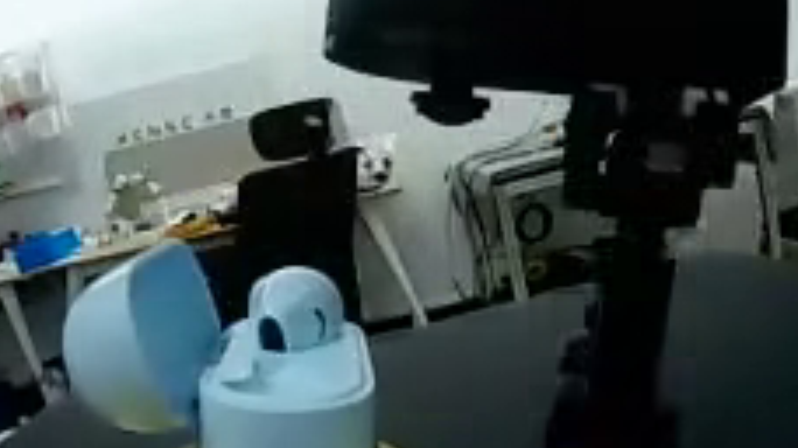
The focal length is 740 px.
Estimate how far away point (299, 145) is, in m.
2.069
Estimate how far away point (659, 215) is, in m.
0.146
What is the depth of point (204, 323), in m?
0.109
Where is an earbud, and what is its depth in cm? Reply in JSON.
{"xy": [292, 306], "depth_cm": 10.7}
